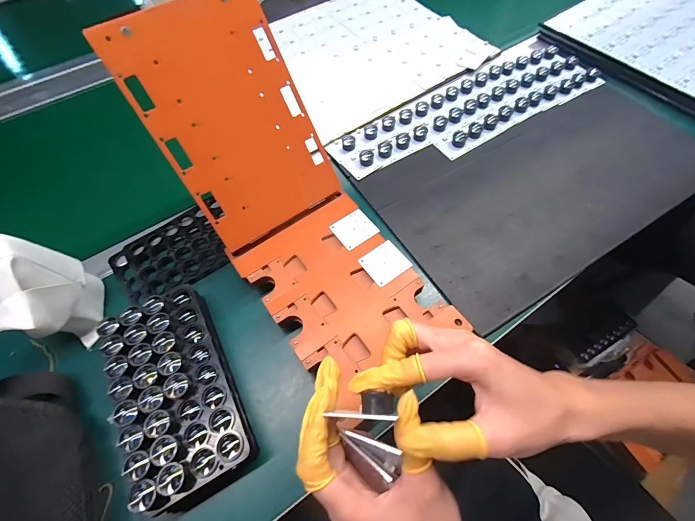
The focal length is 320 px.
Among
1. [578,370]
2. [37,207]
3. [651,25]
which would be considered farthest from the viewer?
[578,370]

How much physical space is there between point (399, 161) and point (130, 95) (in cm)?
34.3

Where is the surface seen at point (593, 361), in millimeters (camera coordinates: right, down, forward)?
(637, 261, 838)

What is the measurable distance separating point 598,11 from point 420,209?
60.3 centimetres

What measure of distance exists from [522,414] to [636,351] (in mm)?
893

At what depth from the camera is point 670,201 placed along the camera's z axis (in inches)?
16.89

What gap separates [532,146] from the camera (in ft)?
1.630

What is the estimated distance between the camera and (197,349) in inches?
13.42

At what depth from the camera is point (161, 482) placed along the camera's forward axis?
26.7 centimetres

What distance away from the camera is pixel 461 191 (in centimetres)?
46.5

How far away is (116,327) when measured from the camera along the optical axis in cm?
33.5

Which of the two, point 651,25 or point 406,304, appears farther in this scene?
point 651,25

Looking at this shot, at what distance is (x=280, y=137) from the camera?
375 millimetres

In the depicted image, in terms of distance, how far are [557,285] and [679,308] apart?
1169 mm

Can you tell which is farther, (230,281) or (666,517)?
(666,517)

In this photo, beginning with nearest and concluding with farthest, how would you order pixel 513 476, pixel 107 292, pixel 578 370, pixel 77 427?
1. pixel 77 427
2. pixel 107 292
3. pixel 513 476
4. pixel 578 370

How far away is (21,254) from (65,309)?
0.067 m

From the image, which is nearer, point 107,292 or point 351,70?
point 107,292

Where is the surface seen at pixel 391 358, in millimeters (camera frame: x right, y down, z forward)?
(32, 71, 234)

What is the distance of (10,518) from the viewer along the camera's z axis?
0.905 feet

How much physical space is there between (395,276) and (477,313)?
0.105 metres

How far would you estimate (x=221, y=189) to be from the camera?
357 millimetres

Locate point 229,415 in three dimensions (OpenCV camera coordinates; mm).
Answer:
(-110, 146, 303)
